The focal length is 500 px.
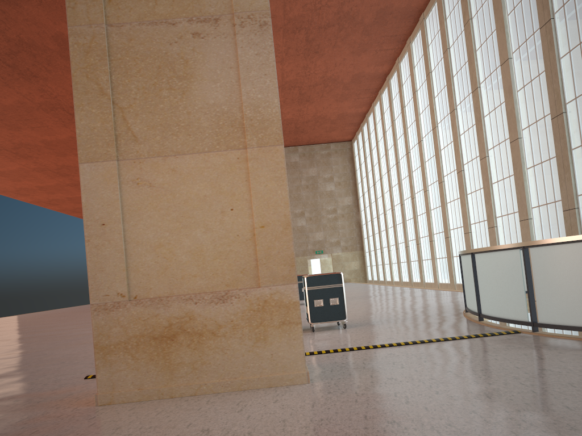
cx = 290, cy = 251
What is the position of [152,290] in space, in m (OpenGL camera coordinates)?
(-2.03, -0.58, -7.34)

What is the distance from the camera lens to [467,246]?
93.2 ft

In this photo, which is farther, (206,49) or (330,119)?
(330,119)

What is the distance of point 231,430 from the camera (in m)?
5.36

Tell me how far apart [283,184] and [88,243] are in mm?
2967

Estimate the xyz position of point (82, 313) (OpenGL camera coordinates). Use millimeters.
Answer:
(-19624, -5846, -47254)

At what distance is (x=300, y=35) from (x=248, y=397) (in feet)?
102

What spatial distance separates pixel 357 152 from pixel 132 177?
54730mm

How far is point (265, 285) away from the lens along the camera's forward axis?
7.36m

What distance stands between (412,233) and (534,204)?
18798 mm

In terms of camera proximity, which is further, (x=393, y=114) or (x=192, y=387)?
(x=393, y=114)

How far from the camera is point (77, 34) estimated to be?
7.47 meters

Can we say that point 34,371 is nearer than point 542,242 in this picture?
No

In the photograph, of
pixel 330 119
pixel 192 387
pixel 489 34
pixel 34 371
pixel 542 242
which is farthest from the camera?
pixel 330 119

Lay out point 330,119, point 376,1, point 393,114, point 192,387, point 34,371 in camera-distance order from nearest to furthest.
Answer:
point 192,387 → point 34,371 → point 376,1 → point 393,114 → point 330,119

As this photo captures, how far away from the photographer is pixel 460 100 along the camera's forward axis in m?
27.6

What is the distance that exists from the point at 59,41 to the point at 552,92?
27.8 metres

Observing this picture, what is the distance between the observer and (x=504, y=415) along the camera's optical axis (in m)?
4.96

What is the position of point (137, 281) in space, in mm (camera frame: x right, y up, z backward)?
(-2244, -452, -7339)

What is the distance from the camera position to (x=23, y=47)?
31.3m

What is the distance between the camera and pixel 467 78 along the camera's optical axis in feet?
86.8

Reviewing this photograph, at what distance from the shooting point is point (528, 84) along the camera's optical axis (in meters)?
20.6

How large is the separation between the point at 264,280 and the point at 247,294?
32 cm
